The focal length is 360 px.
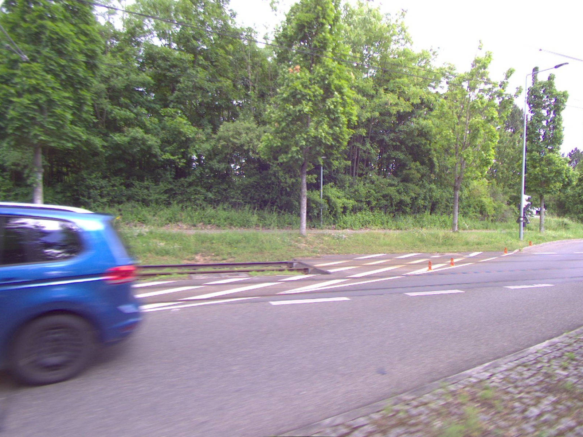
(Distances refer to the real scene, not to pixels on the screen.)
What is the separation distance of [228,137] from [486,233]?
15.8 m

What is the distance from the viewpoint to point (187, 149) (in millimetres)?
18186

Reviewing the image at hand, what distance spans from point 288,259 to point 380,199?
13.1m

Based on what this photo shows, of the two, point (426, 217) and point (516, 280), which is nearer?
point (516, 280)

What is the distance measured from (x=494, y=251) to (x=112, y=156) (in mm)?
18546

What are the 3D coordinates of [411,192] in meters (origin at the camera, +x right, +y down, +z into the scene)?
(8.19, -1.71, 24.11)

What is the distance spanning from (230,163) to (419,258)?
1100cm

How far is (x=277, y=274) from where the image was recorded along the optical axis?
936 centimetres

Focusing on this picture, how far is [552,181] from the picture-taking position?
26354 millimetres

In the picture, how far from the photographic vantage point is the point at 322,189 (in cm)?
2117

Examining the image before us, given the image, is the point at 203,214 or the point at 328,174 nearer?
the point at 203,214

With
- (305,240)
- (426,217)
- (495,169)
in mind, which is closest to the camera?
(305,240)

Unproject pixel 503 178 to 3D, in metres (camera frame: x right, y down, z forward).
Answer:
(23.57, -4.25, 39.10)

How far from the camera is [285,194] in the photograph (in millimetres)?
20805

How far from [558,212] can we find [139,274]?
177ft

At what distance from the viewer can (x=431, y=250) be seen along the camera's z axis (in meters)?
16.1

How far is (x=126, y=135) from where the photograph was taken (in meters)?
17.0

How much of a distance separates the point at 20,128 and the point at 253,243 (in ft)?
27.4

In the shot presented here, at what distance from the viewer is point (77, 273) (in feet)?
11.5

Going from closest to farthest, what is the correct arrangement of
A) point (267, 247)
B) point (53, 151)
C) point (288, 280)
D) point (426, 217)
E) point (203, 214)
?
point (288, 280)
point (267, 247)
point (203, 214)
point (53, 151)
point (426, 217)

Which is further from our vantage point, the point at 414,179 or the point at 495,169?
the point at 495,169

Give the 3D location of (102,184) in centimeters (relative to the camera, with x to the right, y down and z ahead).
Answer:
(-914, -157, 1781)

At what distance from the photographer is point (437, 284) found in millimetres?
8362
